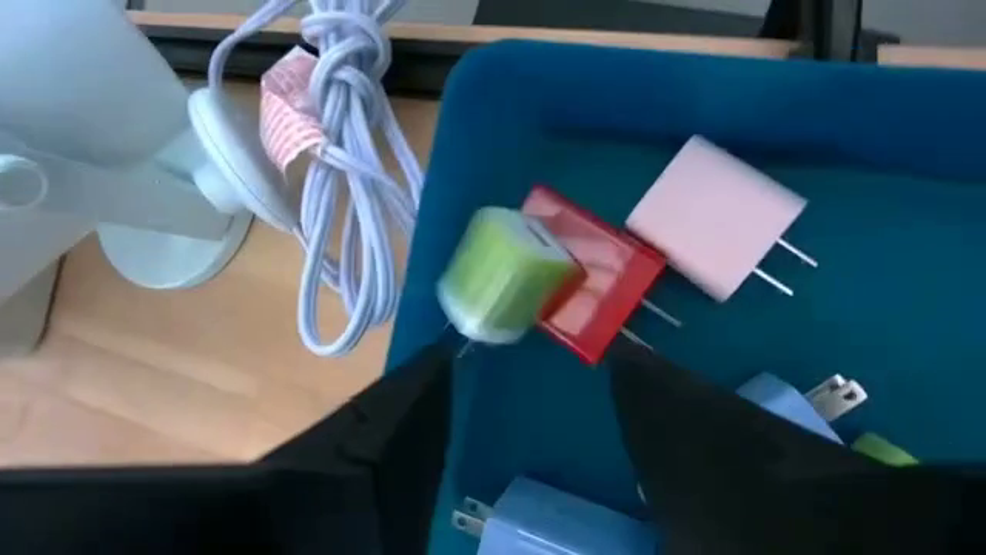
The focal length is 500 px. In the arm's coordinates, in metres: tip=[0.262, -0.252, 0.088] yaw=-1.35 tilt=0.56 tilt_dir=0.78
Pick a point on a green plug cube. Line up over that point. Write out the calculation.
Green plug cube: at (509, 276)
Spot straight below the gripper: (584, 348)
Offset right in the image: about -0.014 m
Offset up in the image: about 0.021 m
Image right, in the arm's axes = (cos(yaw), sin(yaw)) = (cos(-1.35), sin(-1.35)) = (0.219, -0.976)
Image up, in the arm's axes = (-sin(yaw), cos(yaw)) = (0.976, 0.219)
Move = offset right * image right + offset up * image up = -0.014 * (0.219, -0.976) + 0.021 * (0.976, 0.219) = (0.017, 0.018) m
Goal = tip + move = (0.262, -0.252) + (0.017, 0.018) = (0.279, -0.234) m
Length of the move = sqrt(0.017^2 + 0.018^2) = 0.025 m
Lined up before the move (within 0.02 m)? 0.025 >= 0.02, so no
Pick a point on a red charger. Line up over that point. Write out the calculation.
Red charger: at (600, 293)
Spot straight below the gripper: (584, 348)
Offset right in the image: about 0.006 m
Offset up in the image: about 0.018 m
Image right, in the arm's axes = (cos(yaw), sin(yaw)) = (cos(-1.35), sin(-1.35)) = (0.219, -0.976)
Image up, in the arm's axes = (-sin(yaw), cos(yaw)) = (0.976, 0.219)
Move = offset right * image right + offset up * image up = 0.006 * (0.219, -0.976) + 0.018 * (0.976, 0.219) = (0.019, -0.002) m
Goal = tip + move = (0.262, -0.252) + (0.019, -0.002) = (0.281, -0.254) m
Length of the move = sqrt(0.019^2 + (-0.002)^2) = 0.019 m
Lined up before the move (within 0.02 m)? 0.019 < 0.02, so yes
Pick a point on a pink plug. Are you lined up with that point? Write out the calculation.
Pink plug: at (717, 208)
Spot straight below the gripper: (584, 348)
Offset right in the image: about 0.045 m
Offset up in the image: about 0.044 m
Image right, in the arm's axes = (cos(yaw), sin(yaw)) = (cos(-1.35), sin(-1.35)) = (0.219, -0.976)
Image up, in the arm's axes = (-sin(yaw), cos(yaw)) = (0.976, 0.219)
Move = offset right * image right + offset up * image up = 0.045 * (0.219, -0.976) + 0.044 * (0.976, 0.219) = (0.053, -0.034) m
Goal = tip + move = (0.262, -0.252) + (0.053, -0.034) = (0.315, -0.286) m
Length of the move = sqrt(0.053^2 + (-0.034)^2) = 0.063 m
Lined up (within 0.02 m)? 0.063 >= 0.02, so no
